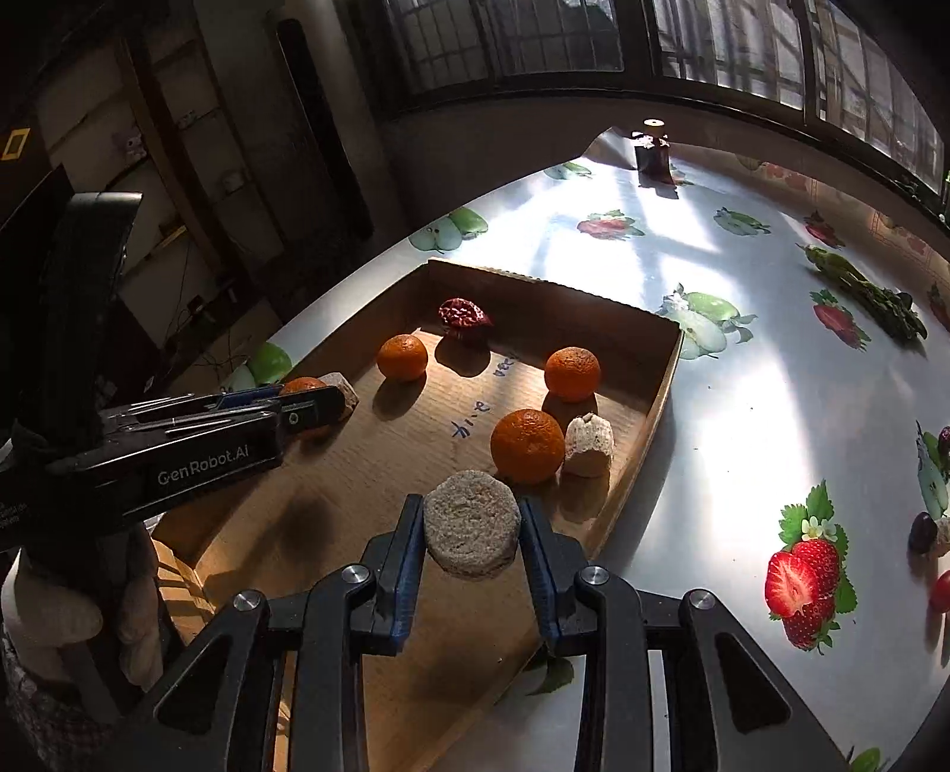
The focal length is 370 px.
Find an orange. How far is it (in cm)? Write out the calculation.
Location: (526, 438)
Edge pixels: (520, 410), (535, 482)
Size in pixels = √((535 - 520)² + (482 - 410)²) = 74 px
Physical size ≈ 3.5 cm
Distance from the camera = focal length × physical size / size in pixels = 370 × 3.5 / 74 = 17.5 cm
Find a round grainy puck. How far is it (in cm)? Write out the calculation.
Location: (469, 515)
Edge pixels: (424, 525), (519, 525)
Size in pixels = 519 - 424 = 95 px
Physical size ≈ 2.8 cm
Distance from the camera = focal length × physical size / size in pixels = 370 × 2.8 / 95 = 10.9 cm
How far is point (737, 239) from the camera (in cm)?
29.5
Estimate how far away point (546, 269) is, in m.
0.304
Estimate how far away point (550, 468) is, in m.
0.166
